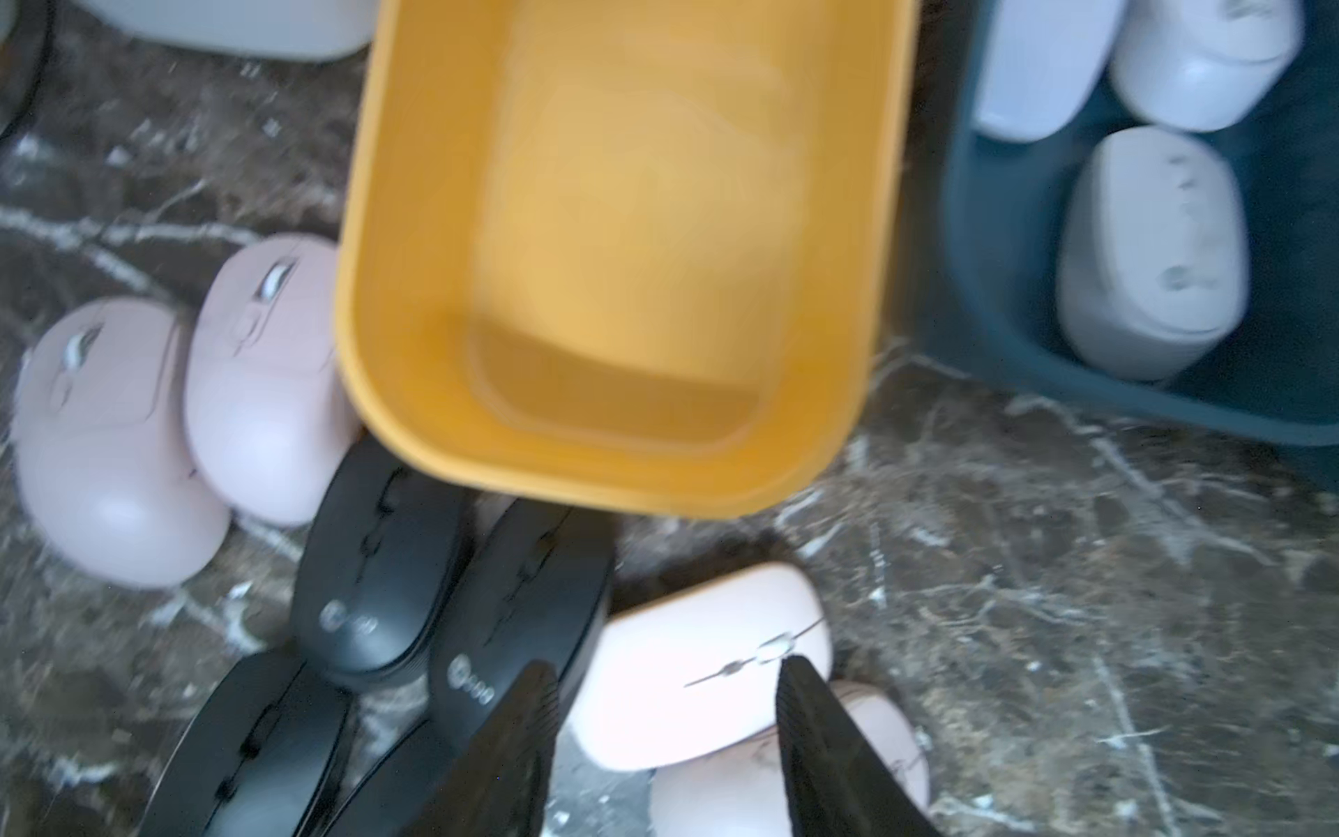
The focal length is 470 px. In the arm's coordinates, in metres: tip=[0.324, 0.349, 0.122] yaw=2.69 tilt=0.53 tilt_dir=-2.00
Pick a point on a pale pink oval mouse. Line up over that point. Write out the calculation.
Pale pink oval mouse: pixel (123, 507)
Going straight down, the gripper lands at: (673, 558)
Offset right in the image ~ -0.207 m
Offset up in the image ~ 0.023 m
Image right, in the arm's axes = (cos(yaw), sin(yaw)) = (cos(2.69), sin(2.69)) = (-0.900, 0.436)
Image up, in the arm's axes = (-sin(yaw), cos(yaw)) = (-0.436, -0.900)
Move = offset right * image right + offset up * image up = -0.207 * (-0.900, 0.436) + 0.023 * (-0.436, -0.900) = (0.176, -0.111) m
Goal = tip + move = (0.324, 0.349) + (0.176, -0.111) = (0.500, 0.238) m
Length of the move = sqrt(0.176**2 + (-0.111)**2) = 0.208 m
Lined up before the move (within 0.02 m)? 0.208 >= 0.02, so no
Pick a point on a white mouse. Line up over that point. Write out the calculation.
White mouse: pixel (676, 695)
Going straight down, the gripper lands at: (673, 558)
Offset right in the image ~ 0.002 m
Offset up in the image ~ -0.043 m
Image right, in the arm's axes = (cos(yaw), sin(yaw)) = (cos(2.69), sin(2.69)) = (-0.900, 0.436)
Image up, in the arm's axes = (-sin(yaw), cos(yaw)) = (-0.436, -0.900)
Move = offset right * image right + offset up * image up = 0.002 * (-0.900, 0.436) + (-0.043) * (-0.436, -0.900) = (0.017, 0.040) m
Goal = tip + move = (0.324, 0.349) + (0.017, 0.040) = (0.341, 0.389) m
Length of the move = sqrt(0.017**2 + 0.040**2) = 0.043 m
Lined up before the move (within 0.02 m)? 0.043 >= 0.02, so no
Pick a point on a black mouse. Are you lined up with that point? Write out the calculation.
Black mouse: pixel (253, 771)
Going straight down, the gripper lands at: (673, 558)
Offset right in the image ~ -0.160 m
Offset up in the image ~ -0.071 m
Image right, in the arm's axes = (cos(yaw), sin(yaw)) = (cos(2.69), sin(2.69)) = (-0.900, 0.436)
Image up, in the arm's axes = (-sin(yaw), cos(yaw)) = (-0.436, -0.900)
Move = offset right * image right + offset up * image up = -0.160 * (-0.900, 0.436) + (-0.071) * (-0.436, -0.900) = (0.175, -0.006) m
Goal = tip + move = (0.324, 0.349) + (0.175, -0.006) = (0.499, 0.343) m
Length of the move = sqrt(0.175**2 + (-0.006)**2) = 0.175 m
Lined up (within 0.02 m)? 0.175 >= 0.02, so no
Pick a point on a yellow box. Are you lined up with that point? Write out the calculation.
Yellow box: pixel (625, 184)
Going straight down, the gripper lands at: (673, 558)
Offset right in the image ~ -0.022 m
Offset up in the image ~ 0.153 m
Image right, in the arm's axes = (cos(yaw), sin(yaw)) = (cos(2.69), sin(2.69)) = (-0.900, 0.436)
Image up, in the arm's axes = (-sin(yaw), cos(yaw)) = (-0.436, -0.900)
Move = offset right * image right + offset up * image up = -0.022 * (-0.900, 0.436) + 0.153 * (-0.436, -0.900) = (-0.047, -0.147) m
Goal = tip + move = (0.324, 0.349) + (-0.047, -0.147) = (0.277, 0.202) m
Length of the move = sqrt((-0.047)**2 + (-0.147)**2) = 0.154 m
Lined up (within 0.02 m)? 0.154 >= 0.02, so no
